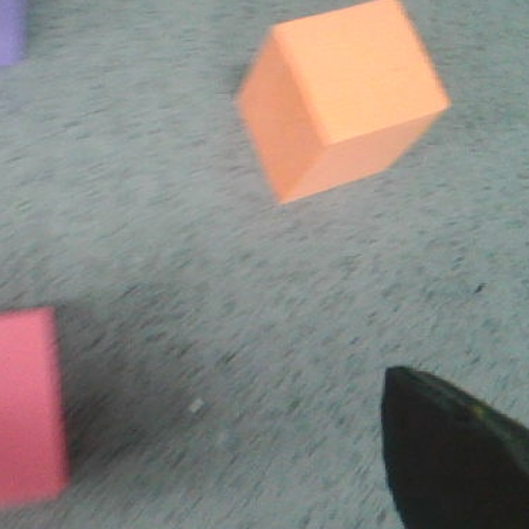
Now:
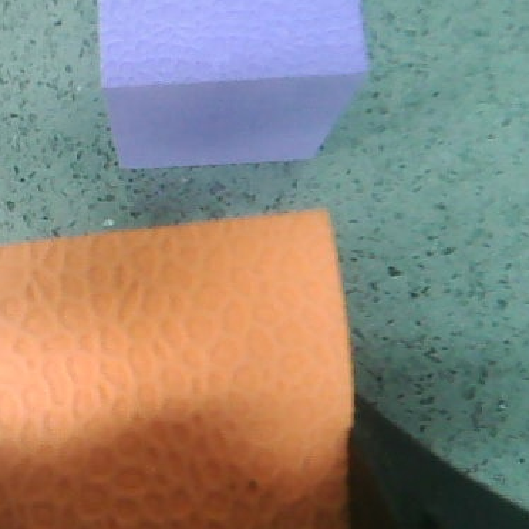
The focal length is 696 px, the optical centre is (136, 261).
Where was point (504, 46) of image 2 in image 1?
out of view
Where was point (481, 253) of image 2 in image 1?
[121, 110]
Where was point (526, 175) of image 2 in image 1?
[143, 67]
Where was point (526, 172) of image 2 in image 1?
[143, 65]
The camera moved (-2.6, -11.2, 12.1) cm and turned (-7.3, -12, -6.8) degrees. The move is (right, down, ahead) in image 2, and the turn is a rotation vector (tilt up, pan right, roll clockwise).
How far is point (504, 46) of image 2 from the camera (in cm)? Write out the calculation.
In image 1: out of view, so can't triangulate
Estimated depth ≈ 21.8 cm
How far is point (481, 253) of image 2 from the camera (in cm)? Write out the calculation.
In image 1: (121, 110)
Lens distortion: small
With the camera's turn undone = (121, 110) rotated by (7.3, 12, 6.8) degrees = (295, 18)
Shift in y = 18 - 253 = -235 px
Pixels from centre = 18 - 261 = -243 px
Depth = (focal length * move down - pixels from centre * move ahead) / shift = (696 * (-11.2) - (-243) * 12.1) / (-235) = (-7795.2 - (-2940.3)) / (-235) = -4854.9 / (-235) = 20.7 cm
